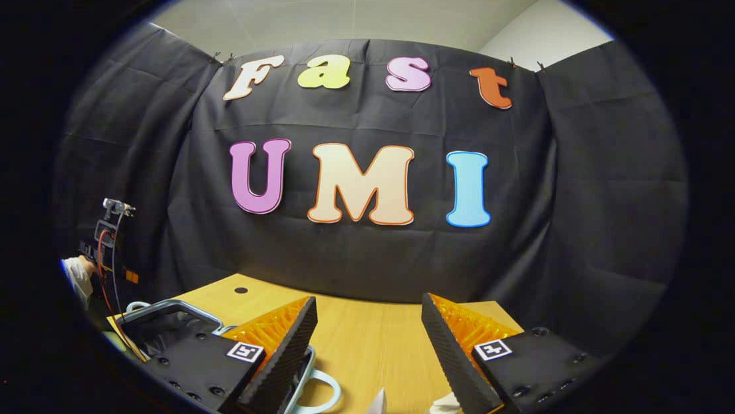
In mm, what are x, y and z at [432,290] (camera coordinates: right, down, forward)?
(245, 359, 722)

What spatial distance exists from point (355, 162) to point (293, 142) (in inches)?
10.46

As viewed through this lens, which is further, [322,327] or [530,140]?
[530,140]

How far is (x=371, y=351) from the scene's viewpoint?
1.428ft

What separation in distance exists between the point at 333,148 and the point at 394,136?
0.232 meters

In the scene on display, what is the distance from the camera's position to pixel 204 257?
78.8 cm

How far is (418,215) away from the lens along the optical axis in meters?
0.727

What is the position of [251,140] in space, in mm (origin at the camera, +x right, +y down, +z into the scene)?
(-492, -318, 760)

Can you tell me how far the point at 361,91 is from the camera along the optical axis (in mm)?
764

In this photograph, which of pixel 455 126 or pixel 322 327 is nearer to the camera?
pixel 322 327

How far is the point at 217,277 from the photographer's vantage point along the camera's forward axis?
2.609 ft

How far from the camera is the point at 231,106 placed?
2.539 feet

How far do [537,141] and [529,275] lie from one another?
0.697 metres

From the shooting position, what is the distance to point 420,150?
2.425 ft

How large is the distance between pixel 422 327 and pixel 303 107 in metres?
1.013

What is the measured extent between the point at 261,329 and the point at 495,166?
0.887m

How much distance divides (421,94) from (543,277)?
1.091m

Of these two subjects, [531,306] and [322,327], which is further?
[531,306]

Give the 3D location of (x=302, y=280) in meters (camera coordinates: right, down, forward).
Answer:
(-0.254, 0.328, 0.764)

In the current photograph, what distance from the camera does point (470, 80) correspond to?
0.737m

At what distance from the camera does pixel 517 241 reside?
28.04 inches
